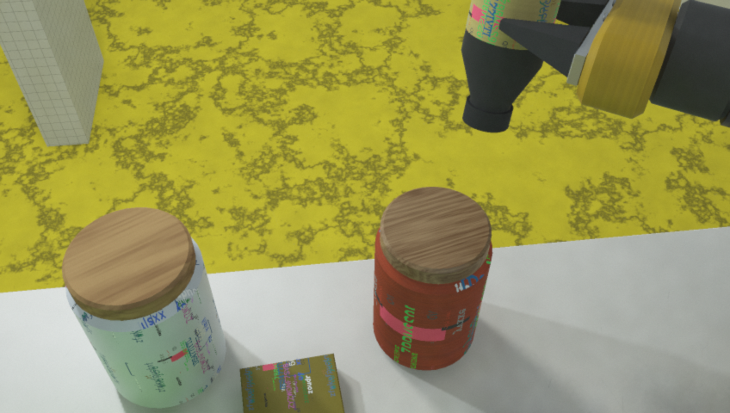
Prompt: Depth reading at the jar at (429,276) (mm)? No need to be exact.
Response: 433

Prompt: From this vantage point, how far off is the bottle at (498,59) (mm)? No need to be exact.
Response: 418

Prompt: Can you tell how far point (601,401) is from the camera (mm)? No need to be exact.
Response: 507

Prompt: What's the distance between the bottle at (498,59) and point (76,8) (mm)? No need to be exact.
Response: 1457

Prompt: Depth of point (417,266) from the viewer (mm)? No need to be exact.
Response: 432

